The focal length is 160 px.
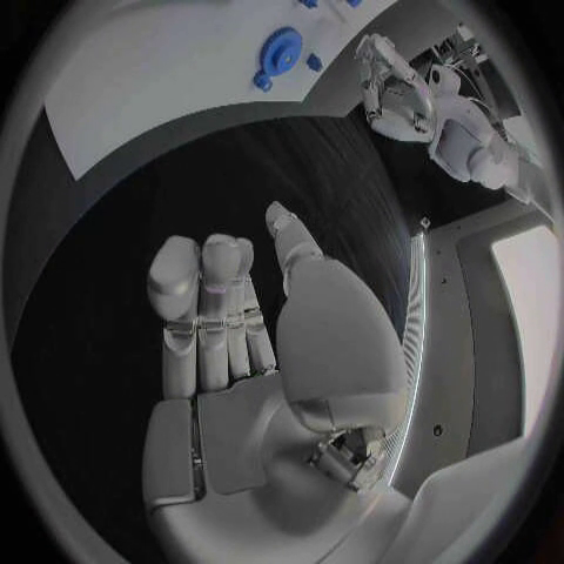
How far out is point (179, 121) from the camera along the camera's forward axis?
13.7cm

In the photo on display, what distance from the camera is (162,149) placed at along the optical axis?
6.00 inches

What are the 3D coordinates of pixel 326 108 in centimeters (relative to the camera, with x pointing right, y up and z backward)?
(15.4, 44.1, -37.6)

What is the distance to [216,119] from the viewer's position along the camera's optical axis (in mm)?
181

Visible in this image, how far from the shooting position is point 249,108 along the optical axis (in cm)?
20.7

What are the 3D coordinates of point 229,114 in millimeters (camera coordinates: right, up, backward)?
(-76, 211, -191)

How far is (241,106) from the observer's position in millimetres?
190

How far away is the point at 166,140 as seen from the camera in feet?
0.477

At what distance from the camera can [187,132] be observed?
0.163 m

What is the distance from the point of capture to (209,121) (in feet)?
0.576

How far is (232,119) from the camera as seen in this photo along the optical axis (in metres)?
0.204
